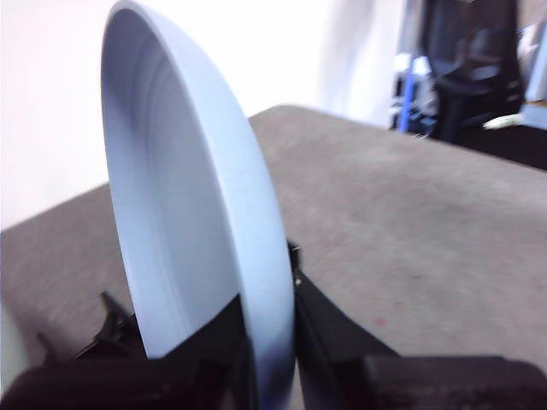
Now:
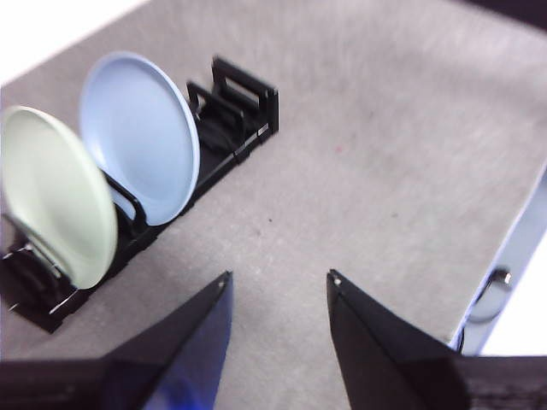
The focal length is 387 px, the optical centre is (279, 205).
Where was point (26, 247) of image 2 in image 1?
out of view
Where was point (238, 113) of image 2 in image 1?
hidden
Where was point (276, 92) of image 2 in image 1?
[298, 246]
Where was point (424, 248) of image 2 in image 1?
out of view
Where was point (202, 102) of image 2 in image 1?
hidden
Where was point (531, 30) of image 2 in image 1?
out of view
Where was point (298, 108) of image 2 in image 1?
[325, 268]
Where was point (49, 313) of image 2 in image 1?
out of view
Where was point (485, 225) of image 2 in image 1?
out of view
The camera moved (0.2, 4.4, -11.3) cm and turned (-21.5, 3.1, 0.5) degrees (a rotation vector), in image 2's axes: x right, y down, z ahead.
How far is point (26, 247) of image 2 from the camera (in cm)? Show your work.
Match in image 1: out of view, so can't triangulate
Depth by eye ≈ 46.9 cm
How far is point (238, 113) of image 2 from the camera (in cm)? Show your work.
Match in image 1: hidden, so can't triangulate
Depth by eye ≈ 52.1 cm
